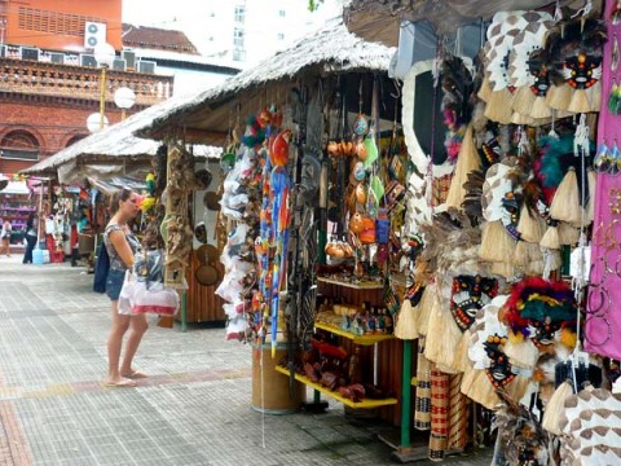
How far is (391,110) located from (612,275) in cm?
290

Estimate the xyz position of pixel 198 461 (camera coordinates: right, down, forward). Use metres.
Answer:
(-0.69, 1.41, 4.41)

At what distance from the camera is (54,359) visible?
747 centimetres

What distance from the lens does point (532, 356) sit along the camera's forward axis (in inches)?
104

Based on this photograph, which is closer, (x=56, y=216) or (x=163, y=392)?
(x=163, y=392)

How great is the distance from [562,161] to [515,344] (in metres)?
0.71

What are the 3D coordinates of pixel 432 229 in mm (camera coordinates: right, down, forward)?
(583, -15, 3353)

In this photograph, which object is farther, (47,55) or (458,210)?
(47,55)

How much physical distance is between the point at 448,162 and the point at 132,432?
307cm

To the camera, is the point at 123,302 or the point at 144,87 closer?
the point at 123,302

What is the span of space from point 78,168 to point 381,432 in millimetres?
8420

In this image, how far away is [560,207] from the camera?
247cm

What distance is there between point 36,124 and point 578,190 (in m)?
24.8

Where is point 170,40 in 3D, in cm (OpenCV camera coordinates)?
(-740, -1015, 3788)

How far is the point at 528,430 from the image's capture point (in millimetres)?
2772

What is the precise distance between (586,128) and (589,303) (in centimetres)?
62

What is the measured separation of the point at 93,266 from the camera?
1596 cm

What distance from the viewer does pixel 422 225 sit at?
3.51 meters

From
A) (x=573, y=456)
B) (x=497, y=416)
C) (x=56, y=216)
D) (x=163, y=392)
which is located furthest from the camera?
(x=56, y=216)

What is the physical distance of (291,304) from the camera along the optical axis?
4.92 m

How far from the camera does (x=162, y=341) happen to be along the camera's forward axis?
333 inches

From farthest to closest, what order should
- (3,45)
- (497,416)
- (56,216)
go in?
(3,45) > (56,216) > (497,416)

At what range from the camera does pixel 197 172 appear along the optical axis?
8332 mm
